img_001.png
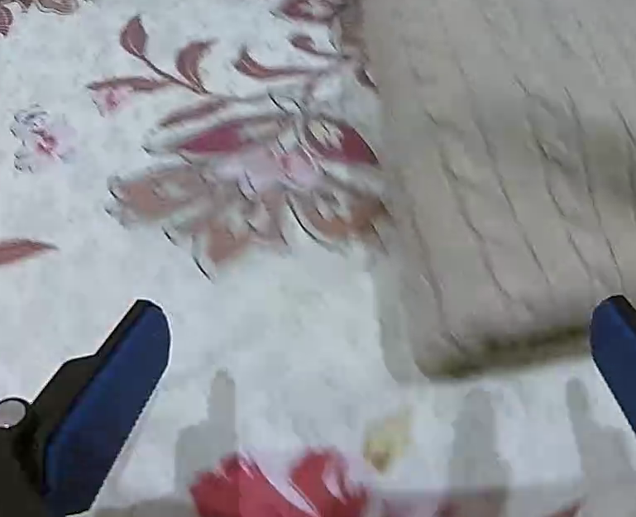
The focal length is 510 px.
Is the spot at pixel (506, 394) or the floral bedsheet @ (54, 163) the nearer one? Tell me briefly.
That's the spot at pixel (506, 394).
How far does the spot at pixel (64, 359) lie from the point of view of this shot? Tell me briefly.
15.5 centimetres or so.
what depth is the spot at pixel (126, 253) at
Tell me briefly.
Roughly 17.6 centimetres.
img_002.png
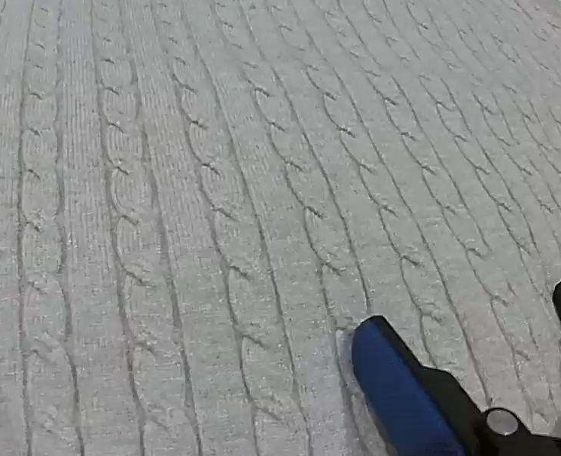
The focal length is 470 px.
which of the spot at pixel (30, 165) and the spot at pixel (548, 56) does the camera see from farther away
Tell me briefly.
The spot at pixel (548, 56) is further.
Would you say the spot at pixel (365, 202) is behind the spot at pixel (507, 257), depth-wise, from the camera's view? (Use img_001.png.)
Yep
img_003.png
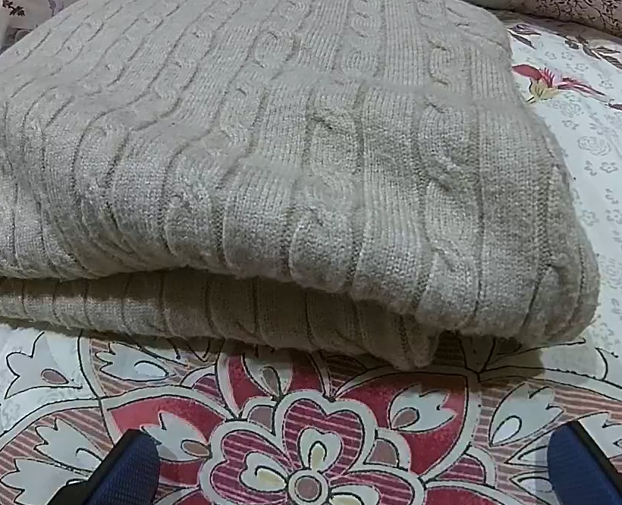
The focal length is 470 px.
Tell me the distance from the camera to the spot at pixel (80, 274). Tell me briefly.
Somewhere near 12.9 centimetres.
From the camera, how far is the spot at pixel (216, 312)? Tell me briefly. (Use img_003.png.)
12.6 centimetres from the camera.
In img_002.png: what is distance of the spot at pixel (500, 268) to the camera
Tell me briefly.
13.5 centimetres from the camera.
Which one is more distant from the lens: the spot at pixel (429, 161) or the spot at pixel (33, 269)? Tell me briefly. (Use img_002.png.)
Farther: the spot at pixel (429, 161)
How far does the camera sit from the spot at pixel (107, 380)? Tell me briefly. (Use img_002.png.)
It's 9.3 centimetres away.
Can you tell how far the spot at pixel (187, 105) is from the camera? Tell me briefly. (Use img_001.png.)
It's roughly 21.3 centimetres from the lens.
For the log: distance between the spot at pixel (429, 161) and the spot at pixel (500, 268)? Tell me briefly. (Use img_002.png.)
Roughly 4.4 centimetres in a straight line.
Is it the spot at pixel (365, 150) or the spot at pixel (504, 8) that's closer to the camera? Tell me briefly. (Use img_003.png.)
The spot at pixel (365, 150), by the look of it.
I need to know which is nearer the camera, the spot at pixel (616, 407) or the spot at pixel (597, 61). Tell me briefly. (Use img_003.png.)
Looks like the spot at pixel (616, 407).
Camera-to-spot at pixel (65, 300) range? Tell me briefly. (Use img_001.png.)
16.6 centimetres from the camera.
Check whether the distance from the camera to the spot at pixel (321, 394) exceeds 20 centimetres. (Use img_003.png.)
Nope
